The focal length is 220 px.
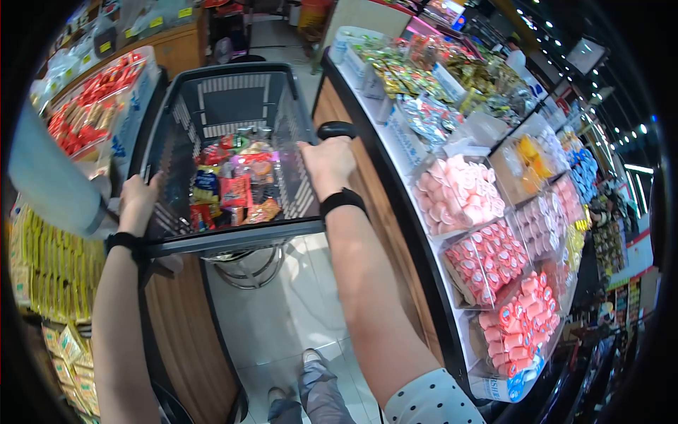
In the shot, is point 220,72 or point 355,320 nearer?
point 355,320

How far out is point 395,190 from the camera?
1.860ft

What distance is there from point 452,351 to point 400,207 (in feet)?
1.399

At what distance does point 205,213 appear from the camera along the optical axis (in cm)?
45.6

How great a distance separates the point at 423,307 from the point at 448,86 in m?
0.789

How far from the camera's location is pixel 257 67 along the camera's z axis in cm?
46.6

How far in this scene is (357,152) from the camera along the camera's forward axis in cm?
73.6

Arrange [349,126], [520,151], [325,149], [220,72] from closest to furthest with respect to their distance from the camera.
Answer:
1. [325,149]
2. [349,126]
3. [220,72]
4. [520,151]

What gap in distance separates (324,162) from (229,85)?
0.404 meters

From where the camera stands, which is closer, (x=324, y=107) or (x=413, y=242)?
(x=413, y=242)

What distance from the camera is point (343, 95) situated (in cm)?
71.3

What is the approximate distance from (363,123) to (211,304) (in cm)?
105.7

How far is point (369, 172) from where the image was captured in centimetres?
69.2

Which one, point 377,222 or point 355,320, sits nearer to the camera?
point 355,320

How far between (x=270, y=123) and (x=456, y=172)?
54.2cm

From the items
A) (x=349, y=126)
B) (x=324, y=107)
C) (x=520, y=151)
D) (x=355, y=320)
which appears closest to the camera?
(x=355, y=320)

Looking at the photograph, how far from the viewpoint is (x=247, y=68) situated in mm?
457

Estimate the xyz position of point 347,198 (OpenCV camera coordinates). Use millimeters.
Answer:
(13, -22, 264)

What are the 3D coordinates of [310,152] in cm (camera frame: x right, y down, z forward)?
(-4.1, -10.3, 33.4)

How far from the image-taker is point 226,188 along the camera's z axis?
0.484m

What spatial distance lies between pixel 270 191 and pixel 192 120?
1.035 feet

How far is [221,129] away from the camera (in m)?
0.558

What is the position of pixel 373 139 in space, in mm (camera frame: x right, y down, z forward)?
(114, -240, 633)
